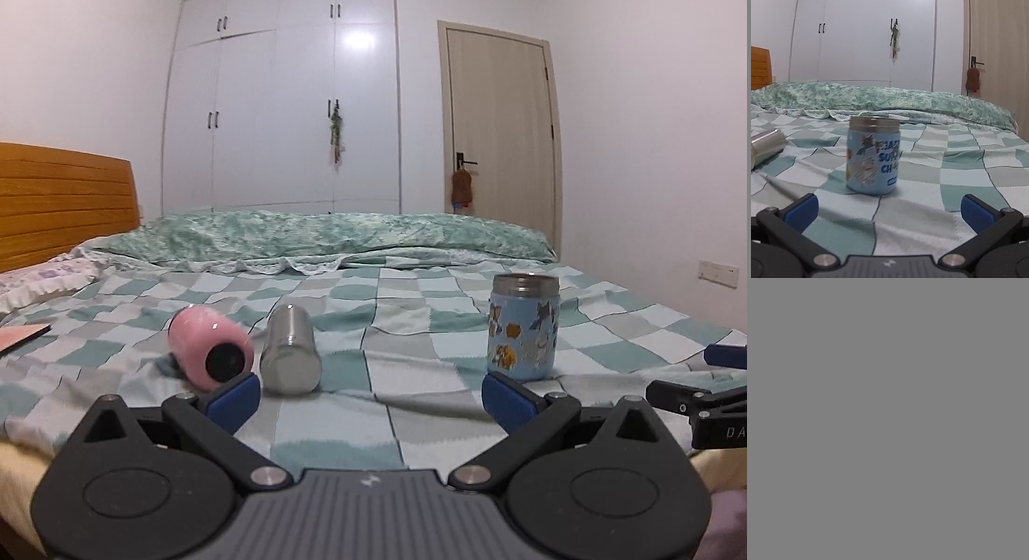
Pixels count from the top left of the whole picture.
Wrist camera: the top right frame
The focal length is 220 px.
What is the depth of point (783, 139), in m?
0.482
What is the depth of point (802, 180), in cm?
34.3
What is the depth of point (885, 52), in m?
2.157
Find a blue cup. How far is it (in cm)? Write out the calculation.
Location: (872, 159)
Edges: (869, 194), (875, 117)
Apparent size = √((875 - 869)² + (194 - 117)²) = 77 px
True size ≈ 11.2 cm
Distance = focal length × true size / apparent size = 220 × 11.2 / 77 = 32.0 cm
